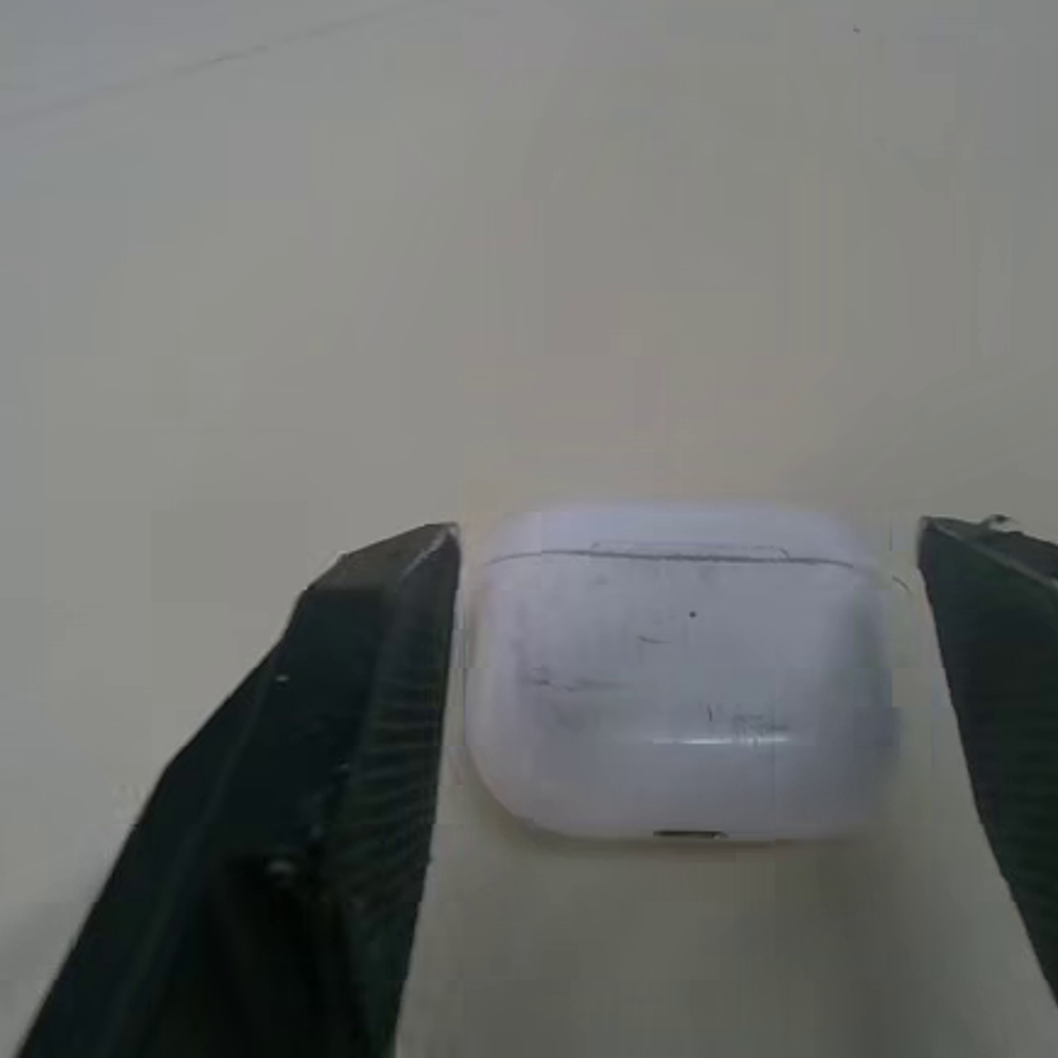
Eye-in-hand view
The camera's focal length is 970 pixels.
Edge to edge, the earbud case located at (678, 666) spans 4.7 cm.
